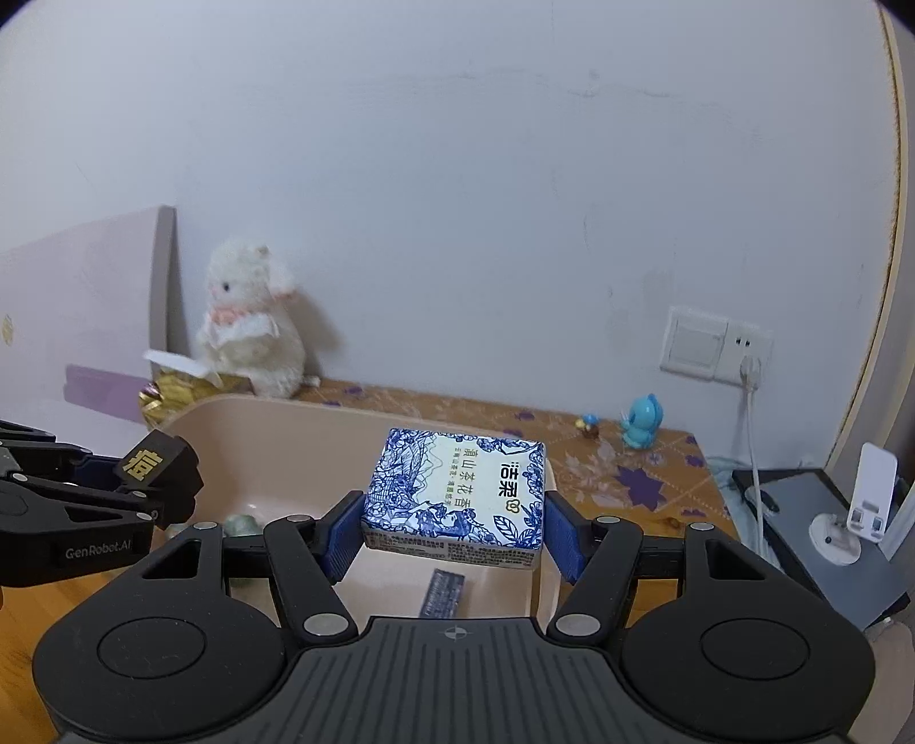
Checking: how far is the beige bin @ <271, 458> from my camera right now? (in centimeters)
35.7cm
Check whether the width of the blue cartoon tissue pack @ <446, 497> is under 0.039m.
nope
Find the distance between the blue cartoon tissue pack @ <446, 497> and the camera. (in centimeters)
13.3cm
